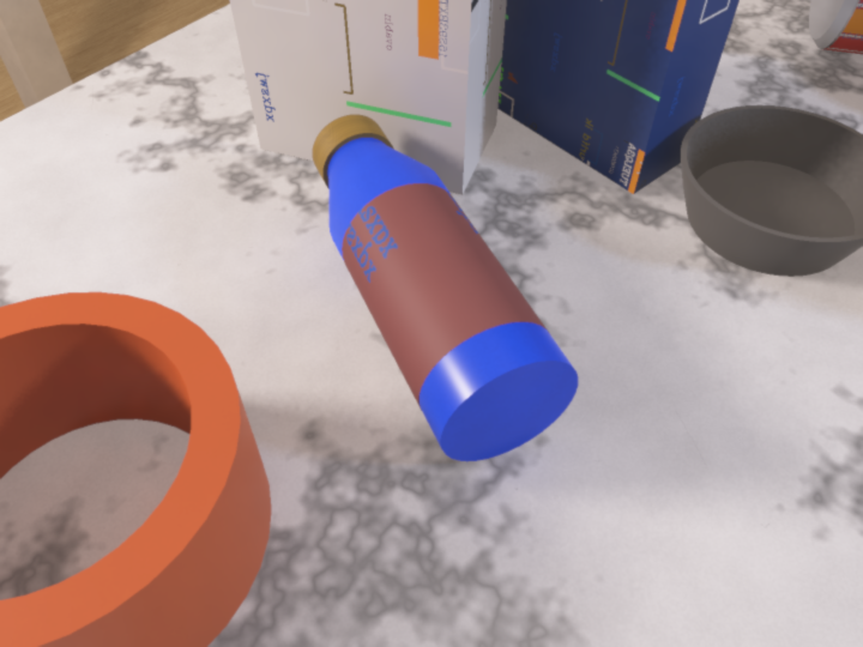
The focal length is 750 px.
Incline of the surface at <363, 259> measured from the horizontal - 62 deg
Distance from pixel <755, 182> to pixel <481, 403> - 0.18 m
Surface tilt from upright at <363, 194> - 59 deg
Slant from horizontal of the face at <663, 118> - 90 deg
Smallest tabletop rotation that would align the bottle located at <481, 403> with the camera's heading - 24 deg
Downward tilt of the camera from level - 50 deg
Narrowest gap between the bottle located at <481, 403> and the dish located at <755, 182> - 0.08 m
